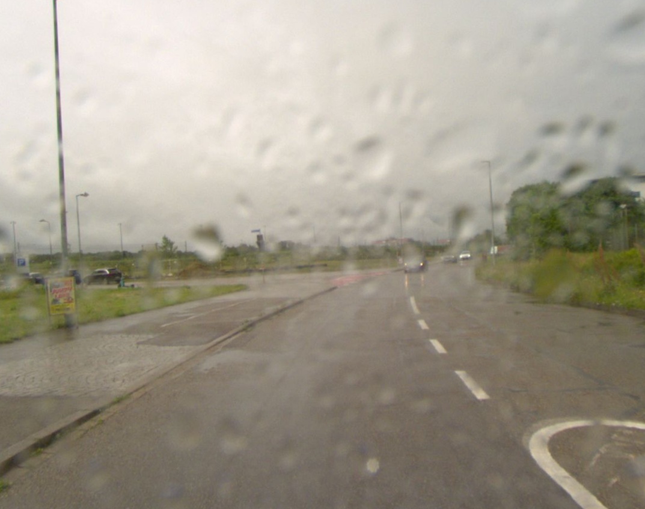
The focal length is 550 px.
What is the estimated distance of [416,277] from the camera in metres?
49.6

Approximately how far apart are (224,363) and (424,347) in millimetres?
3522

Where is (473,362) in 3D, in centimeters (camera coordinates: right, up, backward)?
(231, -165, -826)

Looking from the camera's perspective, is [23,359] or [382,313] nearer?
[23,359]

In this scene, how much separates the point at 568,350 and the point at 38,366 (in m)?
8.91

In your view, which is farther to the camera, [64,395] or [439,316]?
[439,316]

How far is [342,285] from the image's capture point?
2991 cm

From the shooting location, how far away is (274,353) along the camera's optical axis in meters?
9.93

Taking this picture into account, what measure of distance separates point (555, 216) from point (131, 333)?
74.1 meters

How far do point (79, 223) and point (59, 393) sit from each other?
37.6 m

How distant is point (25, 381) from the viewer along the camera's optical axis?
7.87 m

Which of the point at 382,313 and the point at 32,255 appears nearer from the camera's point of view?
the point at 382,313

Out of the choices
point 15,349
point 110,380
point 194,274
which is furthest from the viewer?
point 194,274

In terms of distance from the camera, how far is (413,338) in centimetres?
1078

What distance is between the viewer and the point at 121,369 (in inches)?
346

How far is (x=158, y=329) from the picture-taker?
43.4 feet

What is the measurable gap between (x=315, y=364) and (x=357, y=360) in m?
0.68

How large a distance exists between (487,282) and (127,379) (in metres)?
28.3

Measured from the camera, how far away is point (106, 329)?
13842 millimetres

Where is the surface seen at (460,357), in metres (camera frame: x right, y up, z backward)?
(2.23, -1.65, -8.72)

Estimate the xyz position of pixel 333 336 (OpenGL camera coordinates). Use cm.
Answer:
(24, -171, -1133)

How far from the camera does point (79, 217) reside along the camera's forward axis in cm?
4146

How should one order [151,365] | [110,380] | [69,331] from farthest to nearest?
[69,331] → [151,365] → [110,380]
